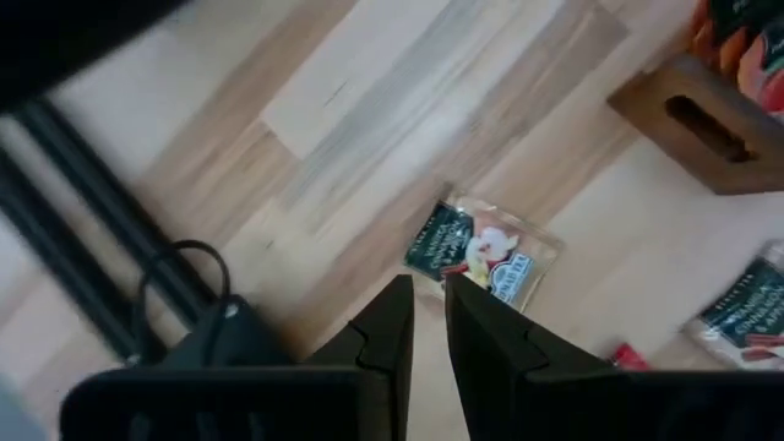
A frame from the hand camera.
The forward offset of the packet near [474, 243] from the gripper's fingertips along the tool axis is 4.5 inches.
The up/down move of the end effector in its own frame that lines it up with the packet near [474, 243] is 1.3 inches down.
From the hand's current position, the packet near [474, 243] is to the right.
